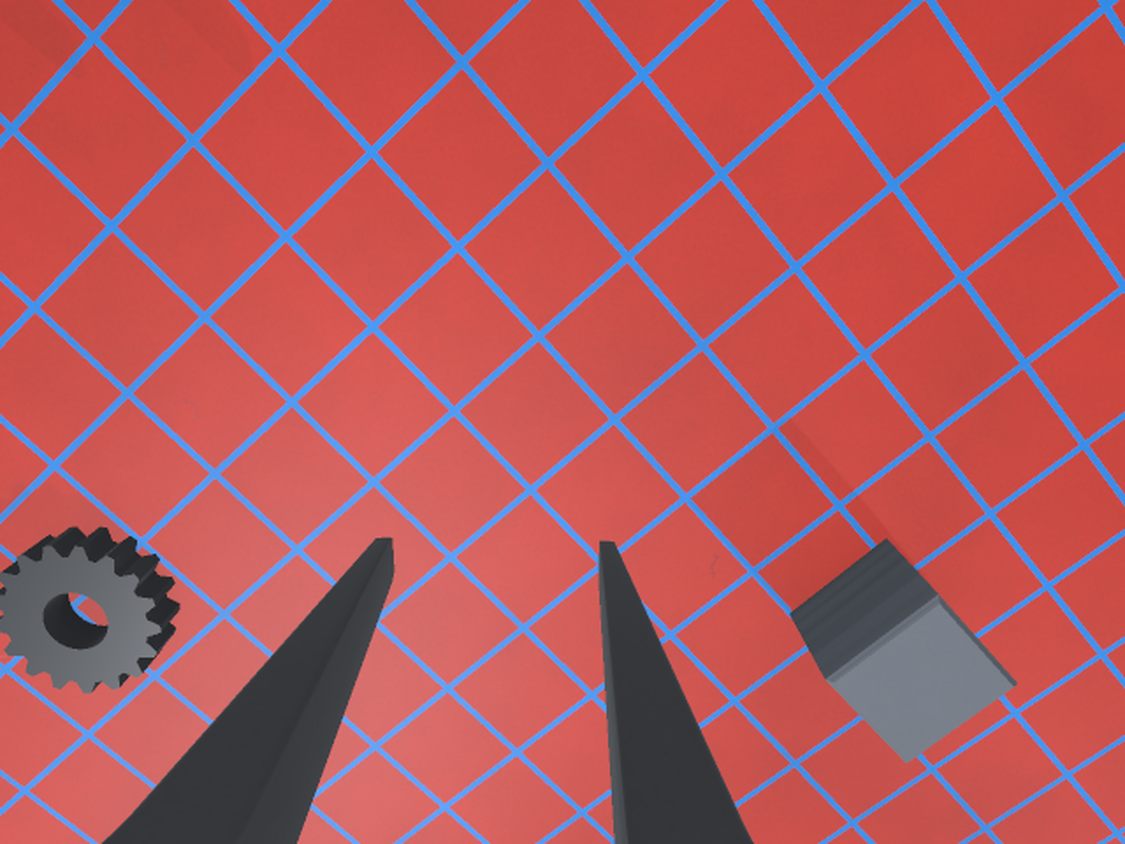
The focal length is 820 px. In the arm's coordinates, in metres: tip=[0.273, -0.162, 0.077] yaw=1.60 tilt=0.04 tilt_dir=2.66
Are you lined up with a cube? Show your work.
Cube: at (899, 651)
Where the gripper would land: (515, 422)
Gap right in the picture ≈ 0.083 m
Gap up in the picture ≈ -0.041 m
Picture right, in the arm's axes = (cos(yaw), sin(yaw)) = (cos(1.60), sin(1.60)) = (-0.029, 1.000)
Picture up, in the arm's axes = (-sin(yaw), cos(yaw)) = (-1.000, -0.029)
Move = gap right * picture right + gap up * picture up = 0.083 * (-0.029, 1.000) + (-0.041) * (-1.000, -0.029) = (0.039, 0.084) m
New position = tip + move = (0.273, -0.162) + (0.039, 0.084) = (0.312, -0.078) m
Distance to move = sqrt(0.039^2 + 0.084^2) = 0.093 m
Lined up (within 0.02 m)? 0.093 >= 0.02, so no
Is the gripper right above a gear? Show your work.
Gear: at (69, 633)
Where the gripper would land: (515, 422)
Gap right in the picture ≈ -0.109 m
Gap up in the picture ≈ -0.052 m
Picture right, in the arm's axes = (cos(yaw), sin(yaw)) = (cos(1.60), sin(1.60)) = (-0.029, 1.000)
Picture up, in the arm's axes = (-sin(yaw), cos(yaw)) = (-1.000, -0.029)
Move = gap right * picture right + gap up * picture up = -0.109 * (-0.029, 1.000) + (-0.052) * (-1.000, -0.029) = (0.055, -0.107) m
New position = tip + move = (0.273, -0.162) + (0.055, -0.107) = (0.328, -0.269) m
Distance to move = sqrt(0.055^2 + (-0.107)^2) = 0.120 m
Lined up (within 0.02 m)? 0.120 >= 0.02, so no
